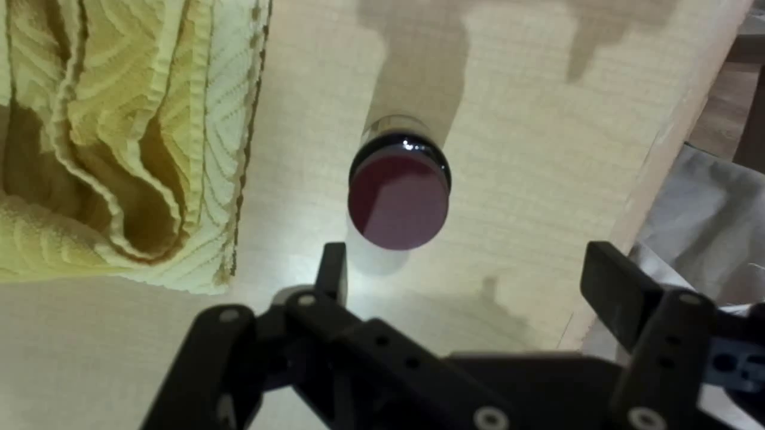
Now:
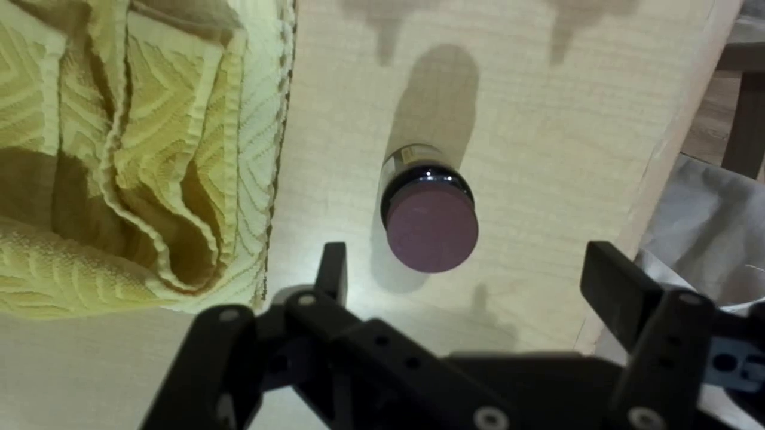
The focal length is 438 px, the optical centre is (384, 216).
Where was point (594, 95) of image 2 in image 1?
[596, 70]
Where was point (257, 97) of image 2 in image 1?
[227, 52]
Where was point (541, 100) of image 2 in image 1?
[537, 72]
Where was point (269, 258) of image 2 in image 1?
[240, 231]
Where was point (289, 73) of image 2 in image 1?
[264, 29]
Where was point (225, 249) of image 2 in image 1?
[188, 218]
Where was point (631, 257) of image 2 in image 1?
[626, 250]
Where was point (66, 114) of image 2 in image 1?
[17, 60]
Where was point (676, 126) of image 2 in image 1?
[683, 109]
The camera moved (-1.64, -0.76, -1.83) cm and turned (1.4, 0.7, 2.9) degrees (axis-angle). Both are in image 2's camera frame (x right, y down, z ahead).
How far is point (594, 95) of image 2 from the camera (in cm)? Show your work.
Same point in image 1: (596, 70)
Lens distortion: small
With the camera's turn undone = (596, 70) rotated by (-1.4, -0.7, -2.9) degrees = (581, 72)
Shift in y = 72 − 95 = -23 px
Pixels from centre = 72 − 216 = -144 px
Depth = (focal length × move down − pixels from centre × move ahead) / shift = (438 × (-0.76) − (-144) × (-1.83)) / (-23) = (-332.88 − 263.52) / (-23) = -596.4 / (-23) = 25.9 cm
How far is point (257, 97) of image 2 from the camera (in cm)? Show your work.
Same point in image 1: (227, 52)
Lens distortion: small
With the camera's turn undone = (227, 52) rotated by (-1.4, -0.7, -2.9) degrees = (215, 72)
Shift in x = 215 − 257 = -42 px
Pixels from centre = 215 − 384 = -169 px
Depth = (focal length × move right − pixels from centre × move ahead) / shift = (438 × (-1.64) − (-169) × (-1.83)) / (-42) = (-718.32 − 309.27) / (-42) = -1027.59 / (-42) = 24.5 cm
